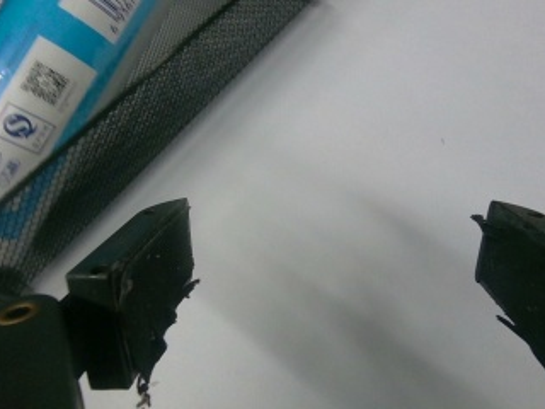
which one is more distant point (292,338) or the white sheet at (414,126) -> white sheet at (414,126)
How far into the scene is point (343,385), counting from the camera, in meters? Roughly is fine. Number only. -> 0.17
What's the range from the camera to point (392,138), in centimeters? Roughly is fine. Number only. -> 22
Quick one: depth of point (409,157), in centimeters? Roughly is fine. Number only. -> 21
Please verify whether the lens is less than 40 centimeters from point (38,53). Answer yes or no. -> Yes.
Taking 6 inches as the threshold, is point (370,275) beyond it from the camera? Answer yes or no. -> Yes.
